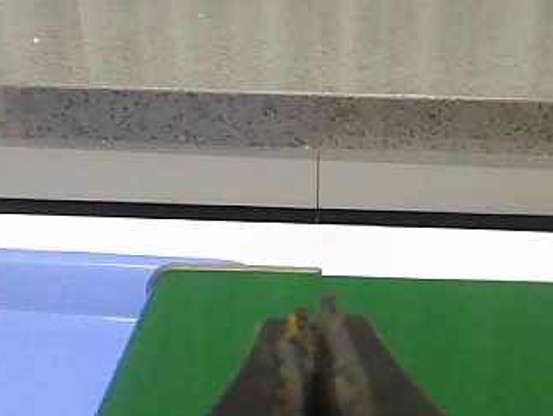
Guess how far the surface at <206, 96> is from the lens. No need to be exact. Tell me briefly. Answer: The camera is separated from the surface at <206, 96> by 54cm.
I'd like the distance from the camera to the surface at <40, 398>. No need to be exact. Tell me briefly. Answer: The distance between the lens and the surface at <40, 398> is 40cm.
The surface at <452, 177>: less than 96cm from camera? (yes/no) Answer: Yes.
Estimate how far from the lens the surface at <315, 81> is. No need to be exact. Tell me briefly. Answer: Along the camera's viewing axis, the surface at <315, 81> is 55cm out.
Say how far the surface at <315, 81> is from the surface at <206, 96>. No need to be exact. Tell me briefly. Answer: The distance of the surface at <315, 81> from the surface at <206, 96> is about 7cm.
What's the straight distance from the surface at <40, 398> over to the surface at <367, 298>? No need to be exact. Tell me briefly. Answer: The estimated distance from the surface at <367, 298> to the surface at <40, 398> is 16cm.
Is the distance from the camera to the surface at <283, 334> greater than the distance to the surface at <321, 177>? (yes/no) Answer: No.
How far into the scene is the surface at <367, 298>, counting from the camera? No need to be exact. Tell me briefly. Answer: The surface at <367, 298> appears at a camera distance of 37cm.
